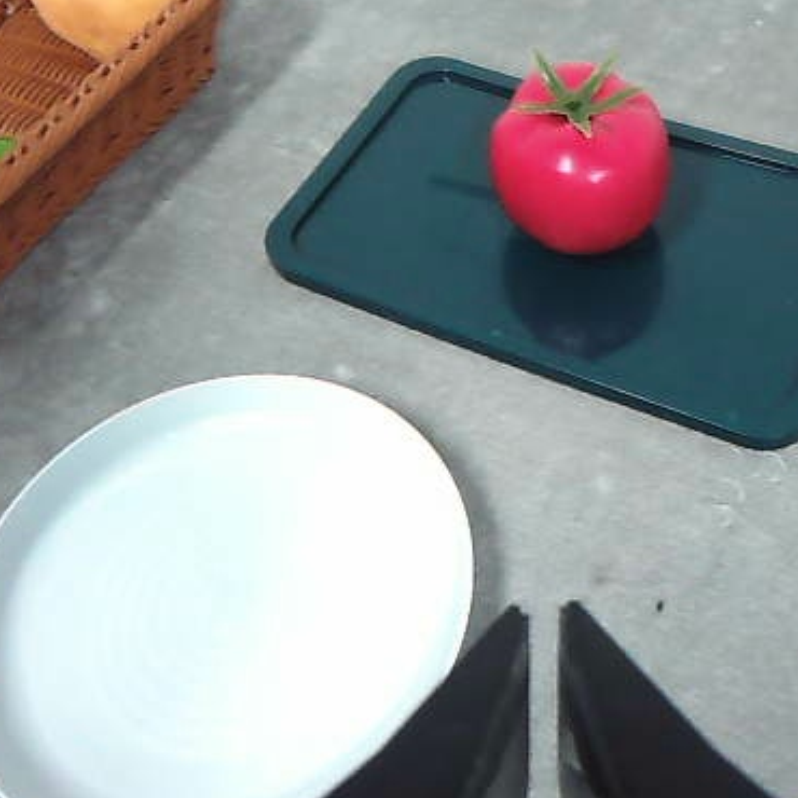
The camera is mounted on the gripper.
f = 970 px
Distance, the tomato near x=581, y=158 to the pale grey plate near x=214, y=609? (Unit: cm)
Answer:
22.6 centimetres.
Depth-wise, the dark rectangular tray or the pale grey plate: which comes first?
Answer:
The pale grey plate.
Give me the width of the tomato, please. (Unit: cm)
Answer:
7.6 centimetres.
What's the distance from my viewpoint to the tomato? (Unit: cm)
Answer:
39.6 centimetres.
